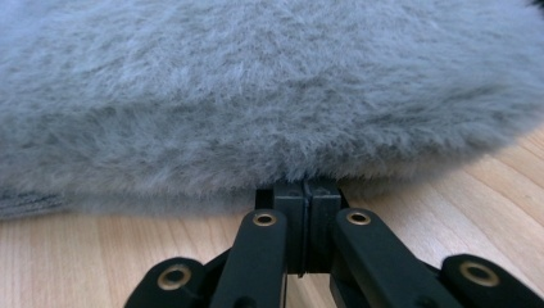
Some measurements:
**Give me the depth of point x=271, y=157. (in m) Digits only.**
0.083

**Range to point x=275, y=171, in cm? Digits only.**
8.5

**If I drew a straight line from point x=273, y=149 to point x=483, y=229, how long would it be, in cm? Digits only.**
8.6

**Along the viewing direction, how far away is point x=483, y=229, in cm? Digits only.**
10.3

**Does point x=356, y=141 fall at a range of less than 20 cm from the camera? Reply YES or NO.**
YES.

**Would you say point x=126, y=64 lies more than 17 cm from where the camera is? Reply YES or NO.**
NO.

